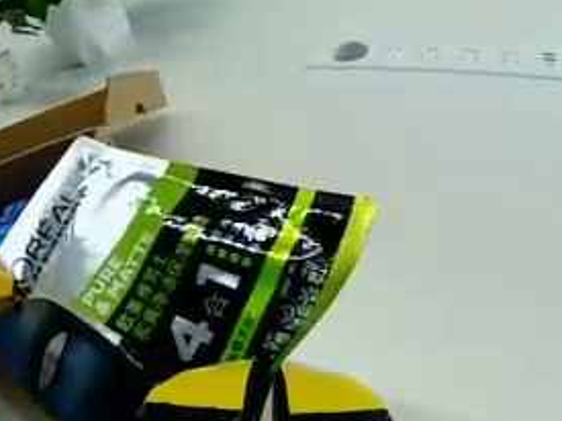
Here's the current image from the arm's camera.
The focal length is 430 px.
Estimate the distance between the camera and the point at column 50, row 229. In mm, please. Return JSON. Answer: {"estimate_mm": 180}
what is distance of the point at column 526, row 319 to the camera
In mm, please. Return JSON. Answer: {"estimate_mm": 210}
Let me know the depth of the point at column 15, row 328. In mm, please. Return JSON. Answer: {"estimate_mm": 152}
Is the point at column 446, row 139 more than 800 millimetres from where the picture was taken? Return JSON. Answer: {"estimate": false}
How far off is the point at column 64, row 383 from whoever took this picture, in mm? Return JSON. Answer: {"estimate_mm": 135}
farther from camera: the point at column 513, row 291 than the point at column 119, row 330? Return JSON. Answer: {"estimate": true}
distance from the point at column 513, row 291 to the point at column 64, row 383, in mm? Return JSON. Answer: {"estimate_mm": 231}
